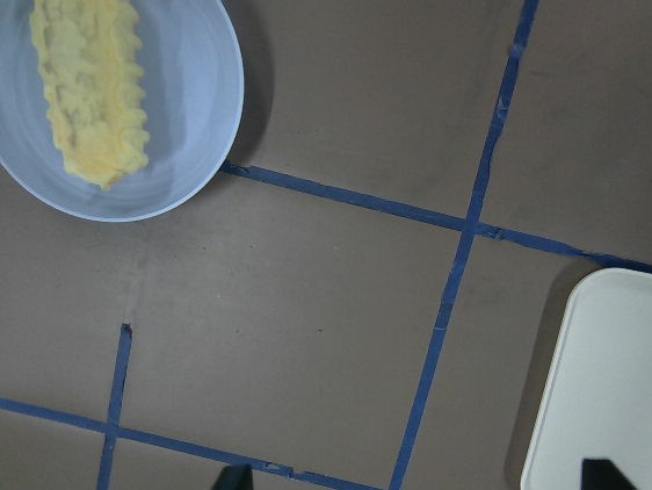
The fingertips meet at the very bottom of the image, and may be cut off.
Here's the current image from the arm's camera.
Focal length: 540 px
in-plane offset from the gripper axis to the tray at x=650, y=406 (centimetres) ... 21.2 to the right; 7.7 down
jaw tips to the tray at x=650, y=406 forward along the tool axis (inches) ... 10.7
